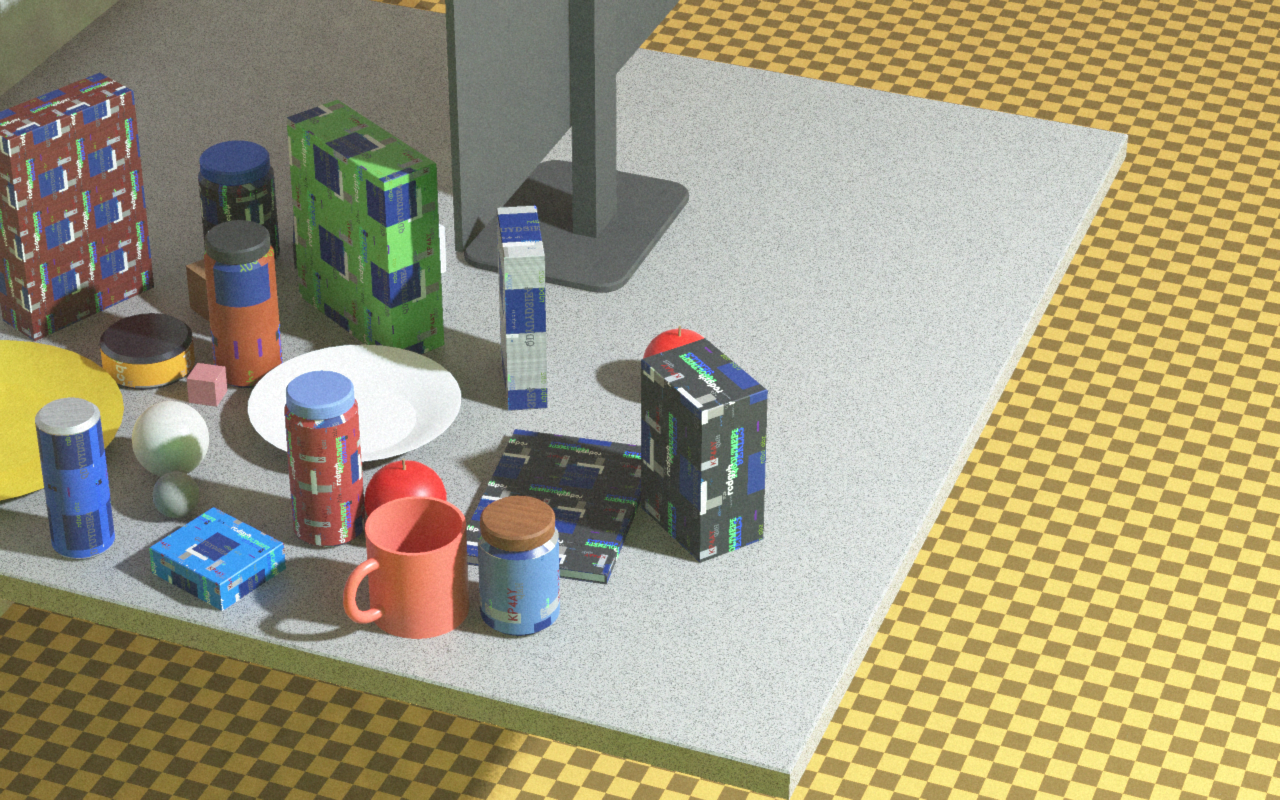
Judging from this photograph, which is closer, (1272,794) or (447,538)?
(447,538)

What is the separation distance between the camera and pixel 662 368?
95.53 inches

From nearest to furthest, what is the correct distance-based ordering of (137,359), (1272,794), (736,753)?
(736,753), (137,359), (1272,794)

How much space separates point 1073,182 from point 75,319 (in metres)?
1.019

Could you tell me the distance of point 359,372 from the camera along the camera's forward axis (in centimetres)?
268.4

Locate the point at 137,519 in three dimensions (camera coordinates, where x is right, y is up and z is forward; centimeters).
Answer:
(-43.1, -10.3, 250.9)

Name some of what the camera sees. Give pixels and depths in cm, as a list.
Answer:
- box [366, 228]: 266.0 cm
- jar [238, 187]: 279.5 cm

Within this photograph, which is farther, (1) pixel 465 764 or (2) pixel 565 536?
(1) pixel 465 764

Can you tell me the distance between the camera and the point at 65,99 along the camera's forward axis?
2.695 metres

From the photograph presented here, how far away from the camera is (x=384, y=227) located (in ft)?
8.636

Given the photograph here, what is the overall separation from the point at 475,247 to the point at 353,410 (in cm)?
48.6

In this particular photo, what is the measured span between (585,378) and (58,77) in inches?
33.13

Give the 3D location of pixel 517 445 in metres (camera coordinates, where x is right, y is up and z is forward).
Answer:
(-0.108, -0.040, 2.585)

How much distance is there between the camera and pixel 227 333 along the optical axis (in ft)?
8.674

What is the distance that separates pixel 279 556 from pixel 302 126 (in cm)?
46.0

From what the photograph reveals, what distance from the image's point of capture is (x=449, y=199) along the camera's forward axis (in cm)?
297.3

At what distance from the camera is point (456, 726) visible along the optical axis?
322.7 centimetres

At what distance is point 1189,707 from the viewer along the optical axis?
3.255 metres
